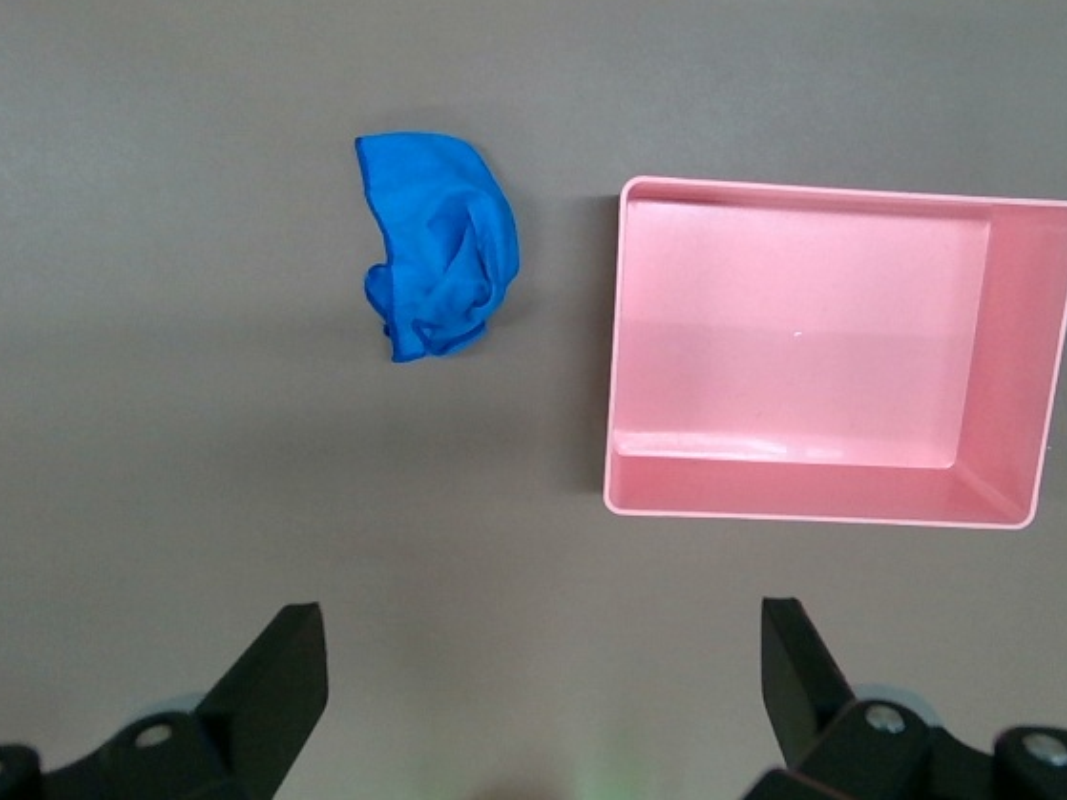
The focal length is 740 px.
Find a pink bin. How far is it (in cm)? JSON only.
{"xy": [836, 352], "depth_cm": 62.3}
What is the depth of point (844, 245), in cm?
60.6
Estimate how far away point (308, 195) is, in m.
0.60
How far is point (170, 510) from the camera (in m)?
0.64
